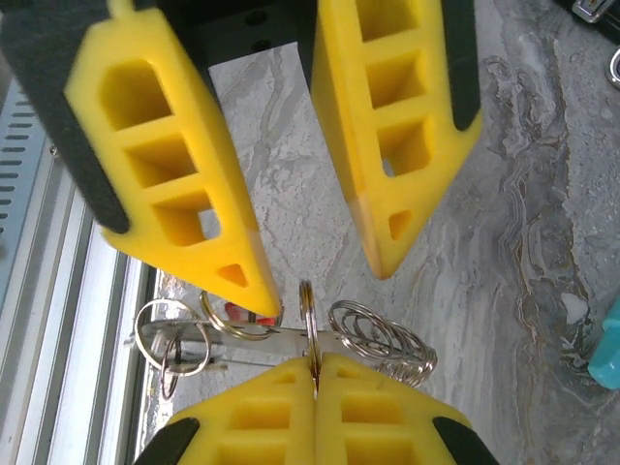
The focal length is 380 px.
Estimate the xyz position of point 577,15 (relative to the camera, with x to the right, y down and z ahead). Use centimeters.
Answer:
(25.6, -20.8, 36.0)

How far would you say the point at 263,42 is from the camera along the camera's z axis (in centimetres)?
11.4

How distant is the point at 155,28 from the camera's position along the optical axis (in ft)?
0.202

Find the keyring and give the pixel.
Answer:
[307,308]

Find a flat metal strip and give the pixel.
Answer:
(225, 342)

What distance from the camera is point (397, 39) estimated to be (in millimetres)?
67

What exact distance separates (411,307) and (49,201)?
273 millimetres

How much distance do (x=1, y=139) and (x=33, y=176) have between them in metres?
0.045

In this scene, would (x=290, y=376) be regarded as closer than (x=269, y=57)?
Yes

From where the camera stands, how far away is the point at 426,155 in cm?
7.7

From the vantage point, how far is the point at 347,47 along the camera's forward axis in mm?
66

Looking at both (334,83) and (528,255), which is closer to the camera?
(334,83)

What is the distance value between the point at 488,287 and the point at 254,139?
0.208m

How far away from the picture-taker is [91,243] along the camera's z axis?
0.269 metres

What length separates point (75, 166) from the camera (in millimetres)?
66

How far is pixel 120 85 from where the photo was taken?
6.6cm

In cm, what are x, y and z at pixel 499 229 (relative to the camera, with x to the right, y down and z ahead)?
(14.1, -0.3, 28.2)

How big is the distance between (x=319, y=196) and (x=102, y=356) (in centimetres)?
18.3
